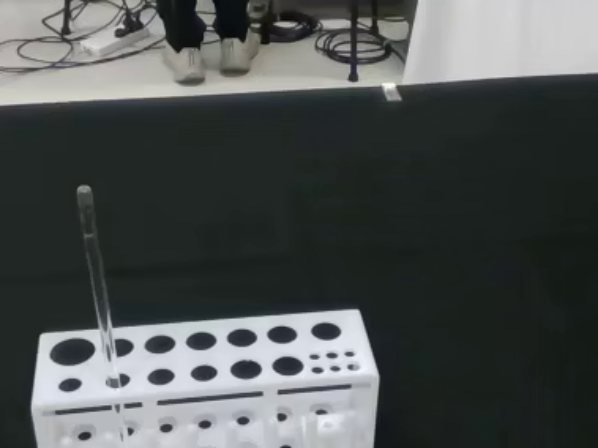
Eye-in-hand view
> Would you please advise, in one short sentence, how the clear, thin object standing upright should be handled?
Please grip it gently near its upper end and lift it straight up, as it looks fragile.
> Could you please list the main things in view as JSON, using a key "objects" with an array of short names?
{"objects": ["white test tube rack", "clear rod", "black tabletop covering", "person's feet in shoes", "cables", "power strip", "white cloth"]}
> What distance is there between the rod at (101, 302) and the rack at (202, 426)? Answer in a sentence.
A string stretched from the rod at (101, 302) to the rack at (202, 426) would measure 13 centimeters.
> Check: the rod at (101, 302) nearer than 33 centimeters to camera? (Y/N)
N
> Depth reading at the rack at (202, 426)? Answer in a sentence.
From the lens, the rack at (202, 426) is about 66 centimeters away.
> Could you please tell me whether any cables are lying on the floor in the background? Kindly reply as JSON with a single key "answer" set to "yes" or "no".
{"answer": "yes"}
